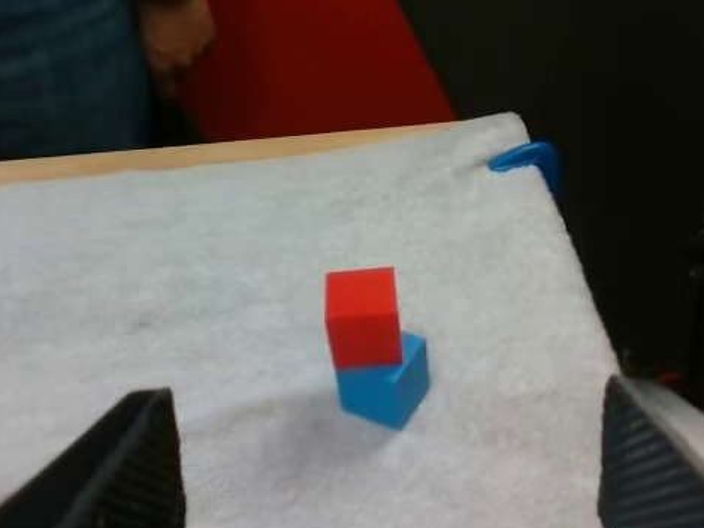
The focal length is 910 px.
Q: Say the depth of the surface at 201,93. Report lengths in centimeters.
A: 99.9 cm.
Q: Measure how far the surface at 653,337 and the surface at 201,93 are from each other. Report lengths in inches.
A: 27.5 in.
